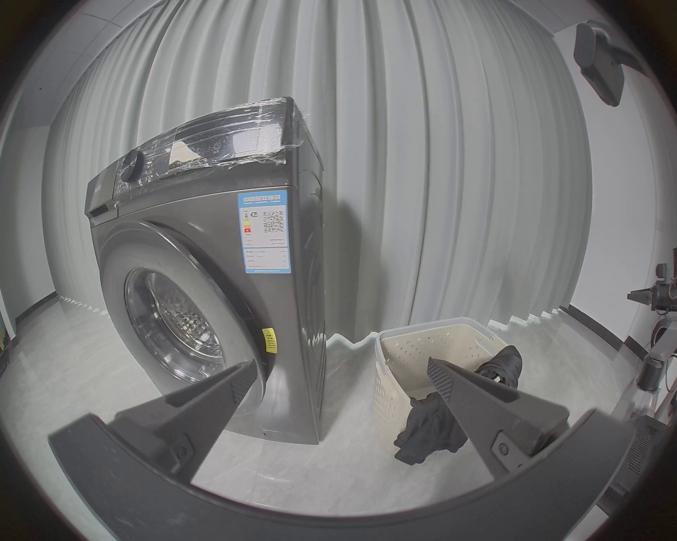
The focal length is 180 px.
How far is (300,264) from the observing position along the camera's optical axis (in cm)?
25.8

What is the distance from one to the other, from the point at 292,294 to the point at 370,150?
66.1cm

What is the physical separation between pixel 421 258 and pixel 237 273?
0.826m

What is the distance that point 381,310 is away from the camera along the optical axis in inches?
36.78

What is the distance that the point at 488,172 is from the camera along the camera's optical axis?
25.45 inches

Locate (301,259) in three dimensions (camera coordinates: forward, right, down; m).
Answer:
(0.261, -0.053, -0.016)

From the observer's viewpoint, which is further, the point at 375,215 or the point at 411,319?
the point at 411,319

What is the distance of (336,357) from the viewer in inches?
33.38

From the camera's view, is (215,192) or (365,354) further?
(365,354)

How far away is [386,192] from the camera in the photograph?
763 mm

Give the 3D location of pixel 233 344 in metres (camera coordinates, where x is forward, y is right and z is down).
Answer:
(0.244, -0.158, 0.113)

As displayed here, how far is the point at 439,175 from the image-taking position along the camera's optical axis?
70.1 centimetres

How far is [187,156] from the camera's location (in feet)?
0.598

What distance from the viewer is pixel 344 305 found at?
2.920 ft

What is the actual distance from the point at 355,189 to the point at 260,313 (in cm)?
61.3

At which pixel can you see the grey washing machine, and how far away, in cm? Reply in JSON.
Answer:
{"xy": [212, 282], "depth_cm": 21.1}

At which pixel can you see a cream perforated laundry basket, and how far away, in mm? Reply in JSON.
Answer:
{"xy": [415, 348], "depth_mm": 552}

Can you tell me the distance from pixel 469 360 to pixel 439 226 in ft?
1.886
